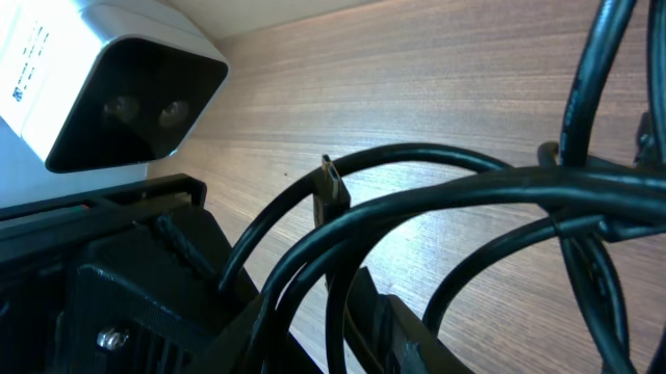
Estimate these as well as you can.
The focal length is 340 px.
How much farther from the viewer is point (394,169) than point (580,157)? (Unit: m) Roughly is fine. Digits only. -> 0.30
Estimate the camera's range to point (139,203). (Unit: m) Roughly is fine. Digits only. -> 0.12
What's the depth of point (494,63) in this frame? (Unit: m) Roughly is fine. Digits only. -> 0.35
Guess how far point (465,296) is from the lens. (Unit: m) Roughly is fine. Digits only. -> 0.28
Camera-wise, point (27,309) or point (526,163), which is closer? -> point (27,309)
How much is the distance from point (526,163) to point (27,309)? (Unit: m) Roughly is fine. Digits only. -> 0.33
